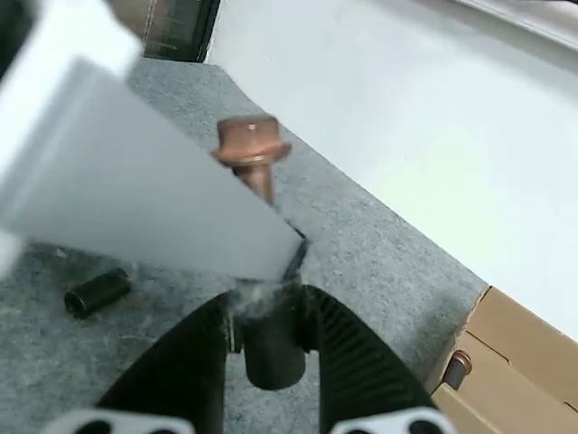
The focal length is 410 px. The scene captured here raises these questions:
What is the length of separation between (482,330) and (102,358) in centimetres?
30.4

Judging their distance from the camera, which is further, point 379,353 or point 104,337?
point 104,337

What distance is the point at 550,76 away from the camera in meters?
0.390

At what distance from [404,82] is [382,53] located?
0.046 m

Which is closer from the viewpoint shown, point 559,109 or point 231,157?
point 231,157

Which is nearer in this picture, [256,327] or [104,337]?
[256,327]

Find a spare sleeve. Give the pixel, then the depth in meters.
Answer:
(97, 291), 0.246 meters

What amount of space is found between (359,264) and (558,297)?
213mm

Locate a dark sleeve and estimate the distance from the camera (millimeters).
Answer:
(272,355), 112 millimeters

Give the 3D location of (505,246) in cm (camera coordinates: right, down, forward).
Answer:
(22.4, 3.1, 44.5)

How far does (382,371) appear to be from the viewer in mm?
90

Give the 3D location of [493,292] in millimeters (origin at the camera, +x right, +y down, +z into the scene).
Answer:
(165, 64, 348)

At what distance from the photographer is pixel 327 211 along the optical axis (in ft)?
1.548

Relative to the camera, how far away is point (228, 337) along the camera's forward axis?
0.104m

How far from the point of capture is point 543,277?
429mm

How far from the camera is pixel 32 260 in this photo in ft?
0.860

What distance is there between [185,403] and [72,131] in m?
0.052

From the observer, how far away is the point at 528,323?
34.1 cm

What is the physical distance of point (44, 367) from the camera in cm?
21.1
